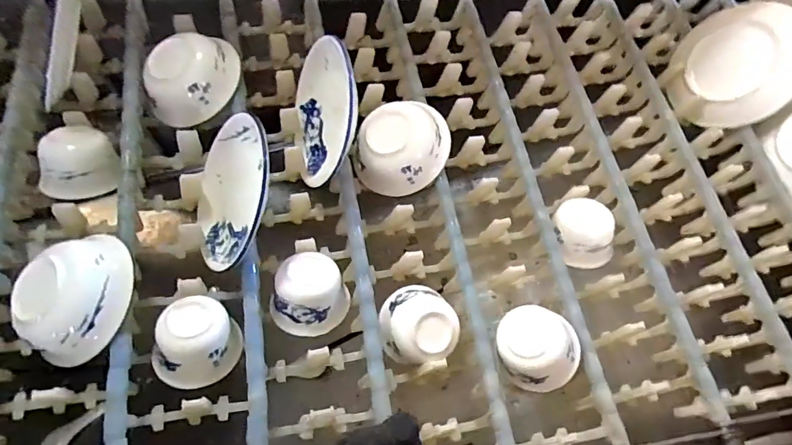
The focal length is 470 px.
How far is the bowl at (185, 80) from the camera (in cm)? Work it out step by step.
Edges: (142, 74), (241, 74)
Real span ≈ 10.8 cm
Apparent span = 241 - 142 = 99 px
Distance = focal length × real span / apparent span = 470 × 10.8 / 99 = 51.3 cm
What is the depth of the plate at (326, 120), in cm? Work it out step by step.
Edges: (325, 35), (324, 184)
Real span ≈ 15.5 cm
Apparent span = √((325 - 324)² + (184 - 35)²) = 149 px
Distance = focal length × real span / apparent span = 470 × 15.5 / 149 = 48.9 cm
